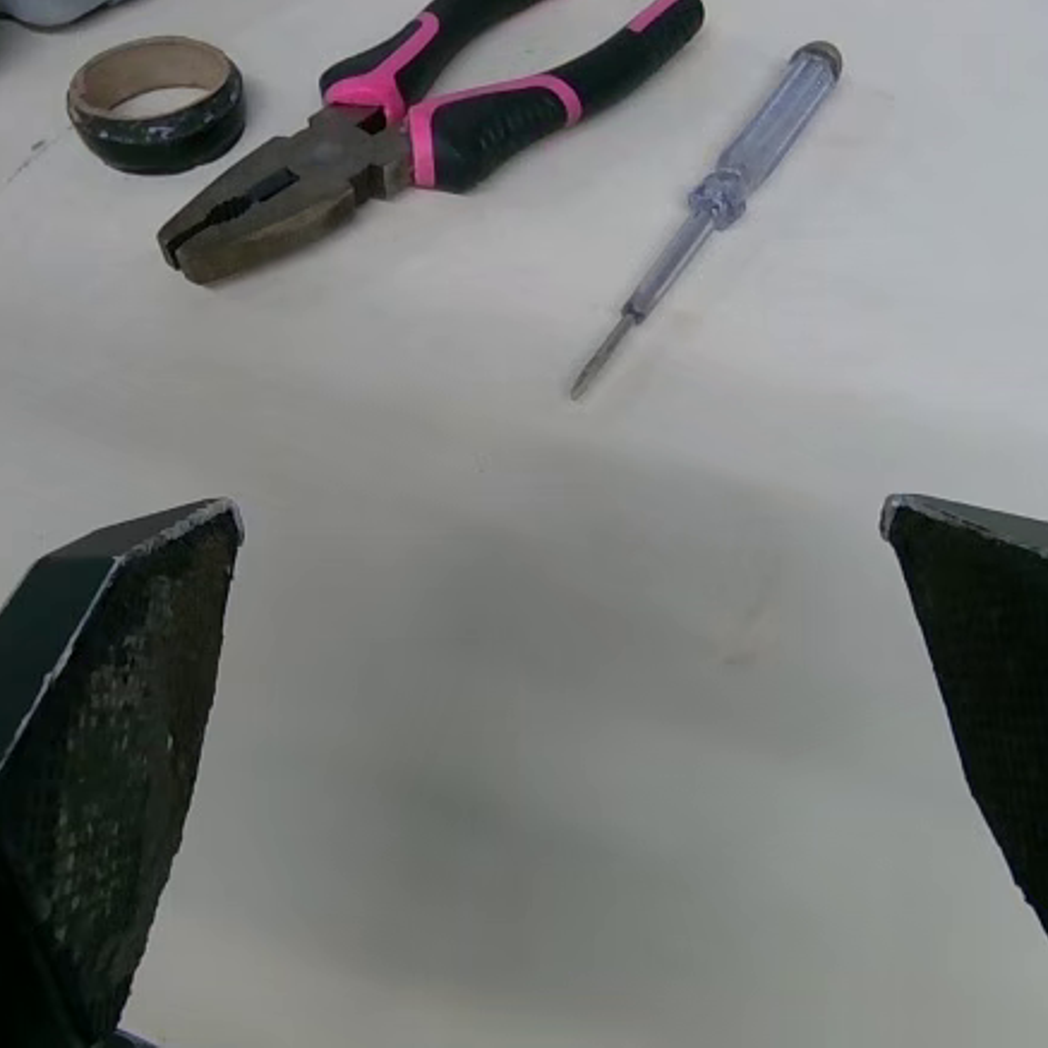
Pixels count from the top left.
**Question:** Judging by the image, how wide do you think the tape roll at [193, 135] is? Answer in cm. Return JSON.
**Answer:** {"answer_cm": 4.1}

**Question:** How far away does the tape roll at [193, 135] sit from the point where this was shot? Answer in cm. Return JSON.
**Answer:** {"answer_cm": 22.1}

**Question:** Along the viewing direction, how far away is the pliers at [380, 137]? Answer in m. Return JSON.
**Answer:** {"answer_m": 0.213}

